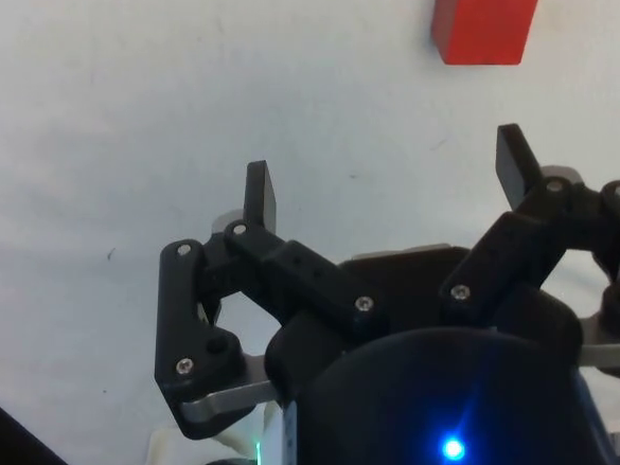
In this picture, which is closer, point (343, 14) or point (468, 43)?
point (468, 43)

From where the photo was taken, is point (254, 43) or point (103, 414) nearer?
point (254, 43)

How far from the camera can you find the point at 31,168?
1.677 feet

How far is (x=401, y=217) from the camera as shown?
0.564 metres

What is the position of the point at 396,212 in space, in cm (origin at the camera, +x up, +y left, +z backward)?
(1.7, -7.5, -55.9)

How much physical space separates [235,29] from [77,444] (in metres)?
0.568

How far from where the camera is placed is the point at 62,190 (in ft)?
1.725

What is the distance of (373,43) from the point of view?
456 millimetres

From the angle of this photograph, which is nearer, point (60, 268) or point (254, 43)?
point (254, 43)

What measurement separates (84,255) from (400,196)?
28.3 centimetres

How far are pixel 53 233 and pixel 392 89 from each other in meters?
0.311

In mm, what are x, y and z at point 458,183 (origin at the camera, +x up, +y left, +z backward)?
(41, -124, -541)

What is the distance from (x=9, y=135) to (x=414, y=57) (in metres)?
0.307

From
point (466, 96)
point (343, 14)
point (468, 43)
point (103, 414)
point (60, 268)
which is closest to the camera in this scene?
point (468, 43)

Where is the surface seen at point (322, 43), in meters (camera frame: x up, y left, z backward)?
(0.131, -0.009, -0.454)

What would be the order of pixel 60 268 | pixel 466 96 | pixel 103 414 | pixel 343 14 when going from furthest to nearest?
1. pixel 103 414
2. pixel 60 268
3. pixel 466 96
4. pixel 343 14

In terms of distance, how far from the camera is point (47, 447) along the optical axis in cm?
78.3

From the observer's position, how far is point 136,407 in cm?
73.4

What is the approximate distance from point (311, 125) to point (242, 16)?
3.84 inches

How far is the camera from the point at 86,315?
627 mm

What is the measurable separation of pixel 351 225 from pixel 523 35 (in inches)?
8.68

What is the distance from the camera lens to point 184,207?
0.544 metres

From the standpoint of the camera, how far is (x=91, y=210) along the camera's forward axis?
0.541 m
